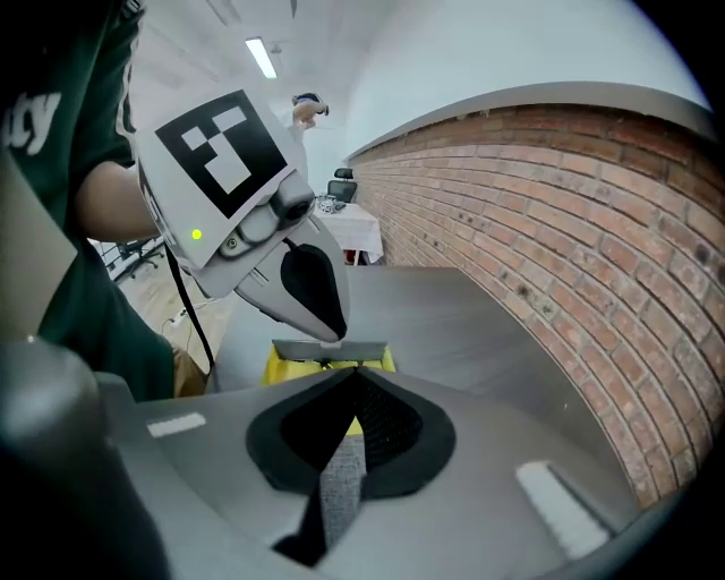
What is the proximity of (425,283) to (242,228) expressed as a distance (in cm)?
54.2

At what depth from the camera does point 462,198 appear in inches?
24.94

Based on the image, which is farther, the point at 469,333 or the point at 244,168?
the point at 469,333

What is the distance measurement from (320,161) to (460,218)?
3.549 meters

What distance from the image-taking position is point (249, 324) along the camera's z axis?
0.322m

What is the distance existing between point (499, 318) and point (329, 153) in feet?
13.109

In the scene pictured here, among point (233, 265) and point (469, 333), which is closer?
point (233, 265)

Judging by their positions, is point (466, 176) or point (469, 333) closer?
point (469, 333)

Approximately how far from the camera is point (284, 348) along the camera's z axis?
0.261 m

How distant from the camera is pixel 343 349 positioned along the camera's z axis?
28.0 cm

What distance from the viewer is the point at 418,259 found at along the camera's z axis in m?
1.002

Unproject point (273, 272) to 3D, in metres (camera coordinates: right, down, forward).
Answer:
(-0.060, -0.011, 0.110)

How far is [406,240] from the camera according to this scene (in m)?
1.132

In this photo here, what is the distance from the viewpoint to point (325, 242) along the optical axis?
15.0cm

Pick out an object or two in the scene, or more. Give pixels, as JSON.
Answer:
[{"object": "brick wall", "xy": [588, 214]}]

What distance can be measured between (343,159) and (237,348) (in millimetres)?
3702

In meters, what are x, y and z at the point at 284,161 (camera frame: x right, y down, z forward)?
(-0.043, -0.072, 0.080)

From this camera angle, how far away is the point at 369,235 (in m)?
1.280
